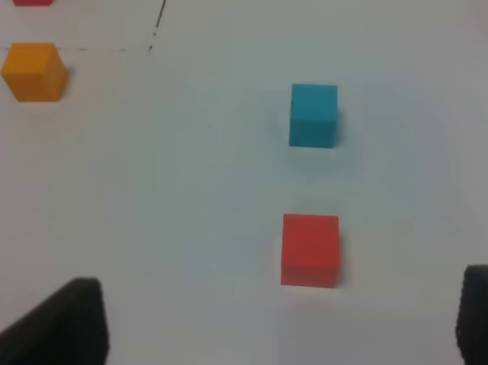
Operator: In screen terms, is the orange block located at (35,73) up or down from the red matte cube located at (310,264)?
Robot: Up
Operator: Are the fingertips left or right of the cyan cube located at (313,118) from this viewpoint?
Robot: Left
Operator: Imagine someone sliding the orange block located at (35,73) over to the red matte cube located at (310,264). Right or left, in the image?
Robot: Right
Operator: After the gripper moves 10 cm in its pointing direction, are the fingertips short of the point level with the cyan cube located at (313,118)?
Robot: Yes
Operator: relative to the cyan cube located at (313,118), is the red matte cube located at (310,264) down or up in the photo
Robot: Down
